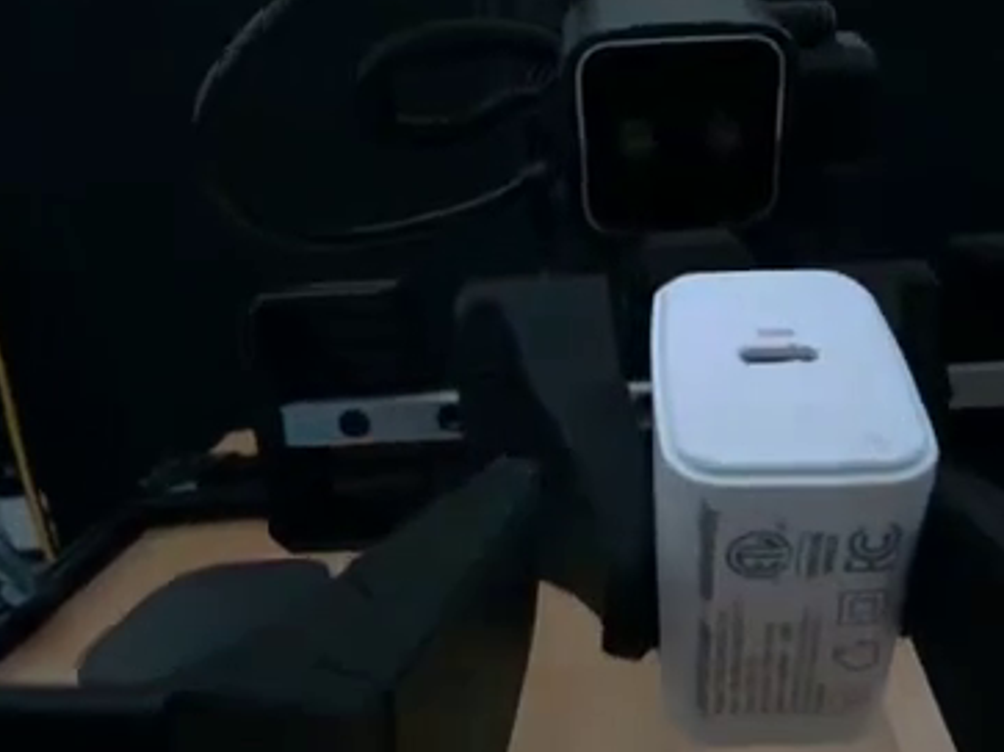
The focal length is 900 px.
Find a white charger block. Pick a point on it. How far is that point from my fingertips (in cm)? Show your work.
Where the fingertips would meet: pixel (706, 491), depth ≈ 11.0 cm
White charger block: pixel (792, 421), depth ≈ 9.2 cm
Ahead = object depth - fingertip depth = 9.2 - 11.0 = -1.8 cm
Right of the fingertips ≈ 0.7 cm
Down from the fingertips ≈ -1.0 cm
Straight-line distance = √(ahead² + right² + down²) = √((-1.8)² + 0.7² + (-1.0)²) = 2.2 cm
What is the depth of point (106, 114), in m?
1.177
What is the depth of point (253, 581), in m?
0.255
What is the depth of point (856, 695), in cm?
10.2
